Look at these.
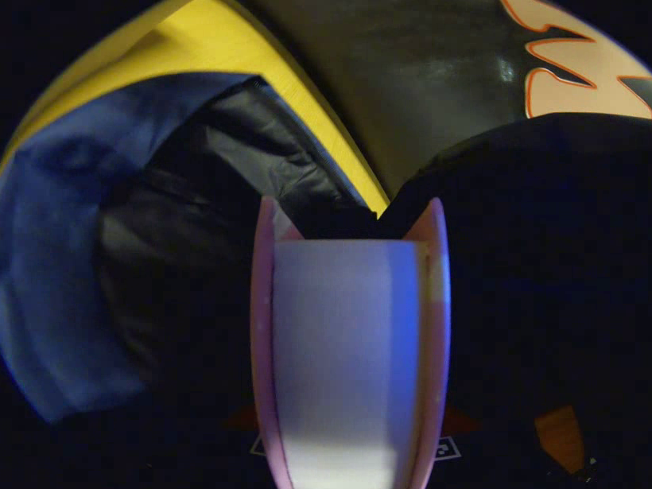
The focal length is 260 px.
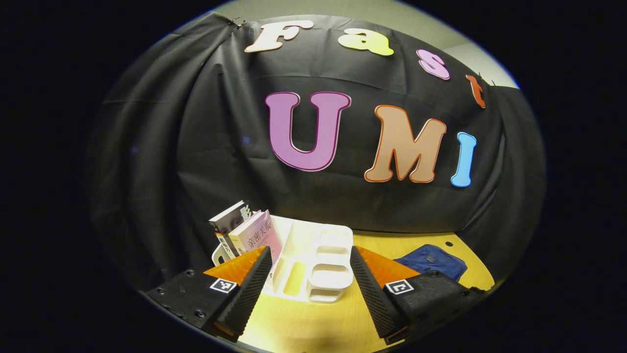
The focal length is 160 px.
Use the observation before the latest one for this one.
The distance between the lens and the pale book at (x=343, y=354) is 57 millimetres.
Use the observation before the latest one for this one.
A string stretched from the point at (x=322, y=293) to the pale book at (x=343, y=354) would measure 18 millimetres.
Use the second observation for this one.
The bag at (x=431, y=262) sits 399 millimetres from the camera.
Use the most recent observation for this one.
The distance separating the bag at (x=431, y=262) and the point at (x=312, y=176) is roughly 623 millimetres.
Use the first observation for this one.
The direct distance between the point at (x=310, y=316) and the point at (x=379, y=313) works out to 17 millimetres.
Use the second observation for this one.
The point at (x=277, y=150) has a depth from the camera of 555 millimetres.
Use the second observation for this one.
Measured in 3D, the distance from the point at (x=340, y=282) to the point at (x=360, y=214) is 399 millimetres.
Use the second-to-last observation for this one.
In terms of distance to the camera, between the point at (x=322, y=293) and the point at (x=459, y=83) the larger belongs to the point at (x=459, y=83).
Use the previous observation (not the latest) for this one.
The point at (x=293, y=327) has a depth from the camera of 60 millimetres.
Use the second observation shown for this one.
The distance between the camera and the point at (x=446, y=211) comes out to 572 millimetres.
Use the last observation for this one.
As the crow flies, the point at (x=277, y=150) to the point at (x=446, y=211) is 866 millimetres.
